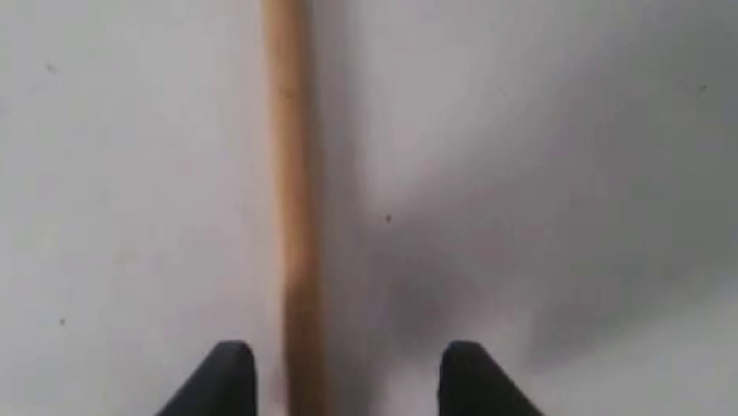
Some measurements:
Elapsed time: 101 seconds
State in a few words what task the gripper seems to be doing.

Picking up a thin stick

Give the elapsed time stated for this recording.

101 seconds

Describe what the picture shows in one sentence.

A slightly blurry close-up shows a thin, light brown stick on a pale grey surface with a few dark specks, with two dark gripper fingertips at the bottom edge.

Estimate how much forward motion is left before the fingertips come level with the chopstick at x=281, y=130. Give it in millimetres. Number only.

26

If I want the fingers aimed exactly at the chopstick at x=281, y=130, how do I shift them without going forward in millimetres?

11 left and 35 up

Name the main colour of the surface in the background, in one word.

Grey

